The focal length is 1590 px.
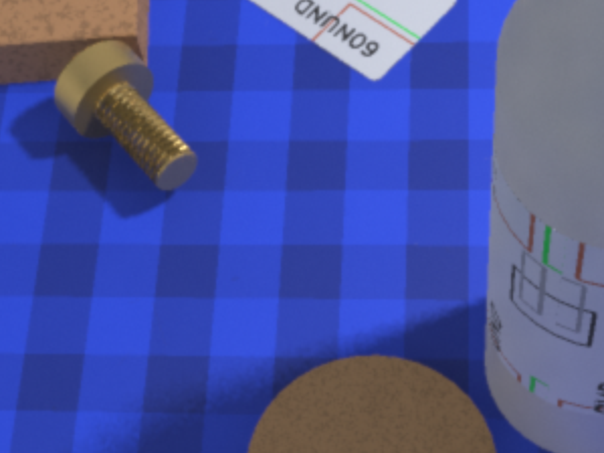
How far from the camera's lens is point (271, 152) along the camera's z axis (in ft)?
2.086

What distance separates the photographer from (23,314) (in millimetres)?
608

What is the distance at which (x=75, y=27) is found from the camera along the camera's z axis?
25.23 inches

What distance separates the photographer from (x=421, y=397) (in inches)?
22.55

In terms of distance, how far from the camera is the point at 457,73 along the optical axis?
64.7cm
